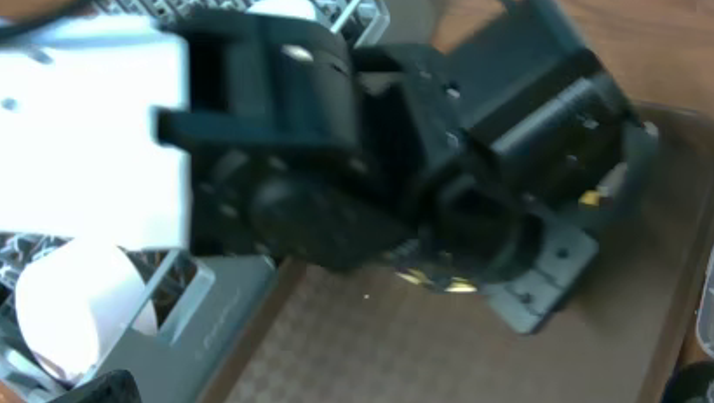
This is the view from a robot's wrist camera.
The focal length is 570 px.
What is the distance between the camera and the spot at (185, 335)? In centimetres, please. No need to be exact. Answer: 43
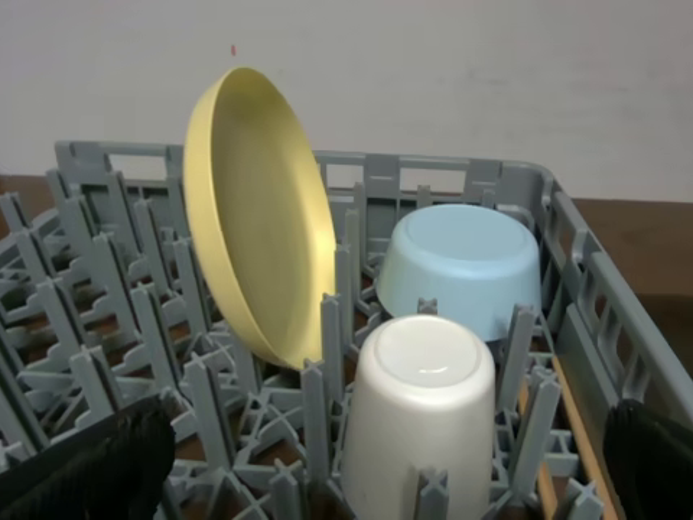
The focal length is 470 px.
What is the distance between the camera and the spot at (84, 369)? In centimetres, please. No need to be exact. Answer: 22
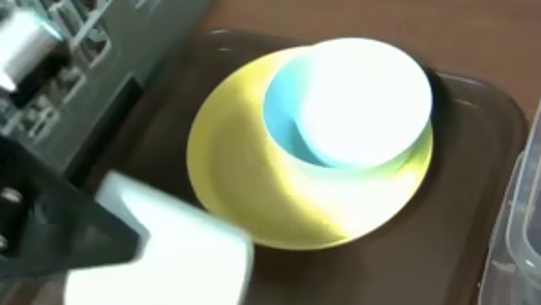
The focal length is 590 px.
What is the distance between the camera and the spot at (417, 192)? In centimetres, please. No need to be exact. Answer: 43
